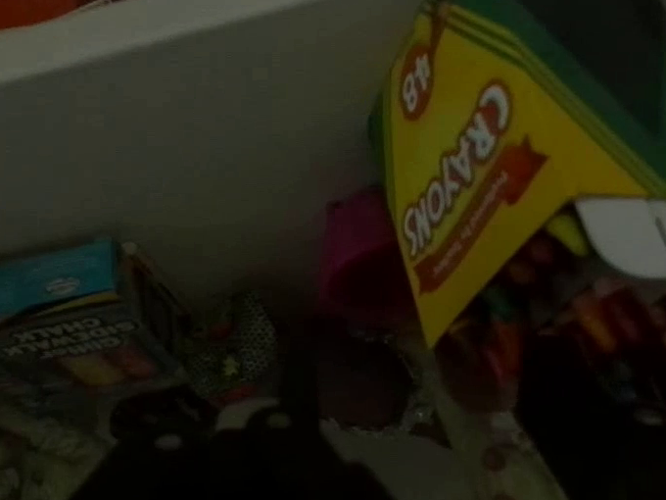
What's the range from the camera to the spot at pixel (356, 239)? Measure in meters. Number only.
0.257
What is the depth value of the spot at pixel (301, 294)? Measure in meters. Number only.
0.324
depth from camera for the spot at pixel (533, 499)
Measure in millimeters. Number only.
285
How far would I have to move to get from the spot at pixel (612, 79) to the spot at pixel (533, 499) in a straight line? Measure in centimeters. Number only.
18.0
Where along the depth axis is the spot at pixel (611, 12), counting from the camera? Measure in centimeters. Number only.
18.5
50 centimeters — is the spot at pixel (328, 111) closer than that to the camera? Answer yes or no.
yes
